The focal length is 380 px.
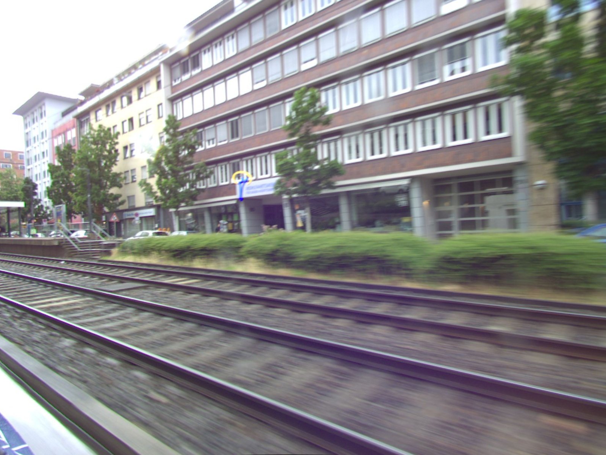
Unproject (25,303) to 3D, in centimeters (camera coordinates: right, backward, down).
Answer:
(-618, -818, 164)

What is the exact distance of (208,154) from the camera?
31.3 m

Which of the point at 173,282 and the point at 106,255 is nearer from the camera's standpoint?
the point at 173,282

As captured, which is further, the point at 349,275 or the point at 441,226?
the point at 441,226

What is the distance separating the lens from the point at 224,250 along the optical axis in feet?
41.1

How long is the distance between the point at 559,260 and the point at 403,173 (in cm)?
1360

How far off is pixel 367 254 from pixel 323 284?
126cm

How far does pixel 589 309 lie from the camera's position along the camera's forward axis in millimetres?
5974

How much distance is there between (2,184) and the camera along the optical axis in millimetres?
76644

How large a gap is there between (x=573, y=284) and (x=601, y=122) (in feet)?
25.5

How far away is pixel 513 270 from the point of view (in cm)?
737

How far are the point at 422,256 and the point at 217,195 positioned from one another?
2443 cm

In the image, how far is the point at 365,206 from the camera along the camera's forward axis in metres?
29.1

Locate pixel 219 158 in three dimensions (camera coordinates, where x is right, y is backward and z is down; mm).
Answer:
(-6623, -29655, -5321)

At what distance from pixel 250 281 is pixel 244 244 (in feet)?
11.1

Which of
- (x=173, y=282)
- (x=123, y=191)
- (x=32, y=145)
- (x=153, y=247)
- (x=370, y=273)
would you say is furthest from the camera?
(x=32, y=145)

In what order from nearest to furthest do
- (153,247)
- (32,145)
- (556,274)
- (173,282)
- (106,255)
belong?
(556,274) → (173,282) → (153,247) → (106,255) → (32,145)

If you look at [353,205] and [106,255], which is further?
[353,205]

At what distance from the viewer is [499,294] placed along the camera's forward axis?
7.07 m

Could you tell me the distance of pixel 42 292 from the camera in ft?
32.0

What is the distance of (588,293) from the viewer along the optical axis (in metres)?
6.62

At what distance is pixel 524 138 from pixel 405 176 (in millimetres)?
5426

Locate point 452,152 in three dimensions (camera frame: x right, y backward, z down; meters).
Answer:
(7.41, -19.09, -3.62)
